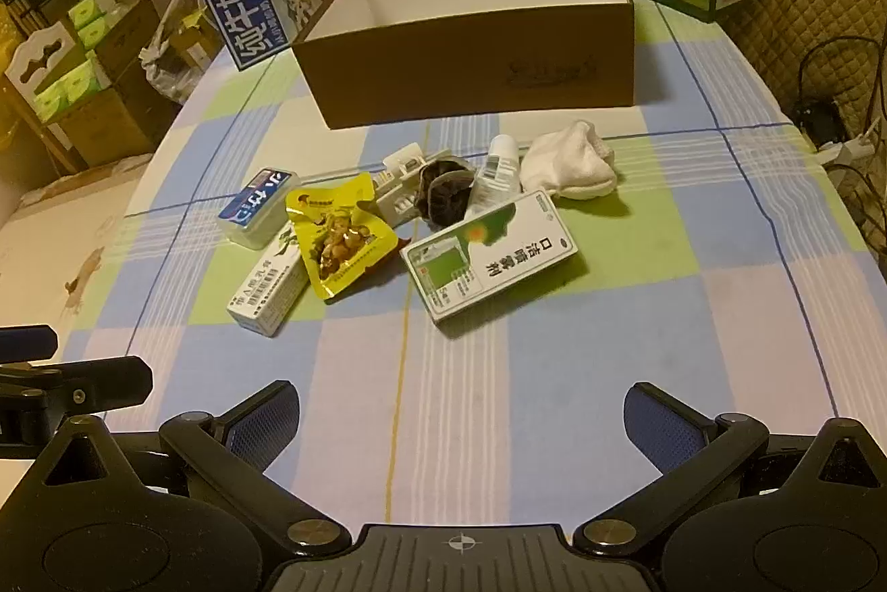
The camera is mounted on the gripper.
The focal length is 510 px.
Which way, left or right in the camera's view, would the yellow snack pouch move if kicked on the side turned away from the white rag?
right
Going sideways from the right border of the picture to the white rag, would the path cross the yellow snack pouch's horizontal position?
no
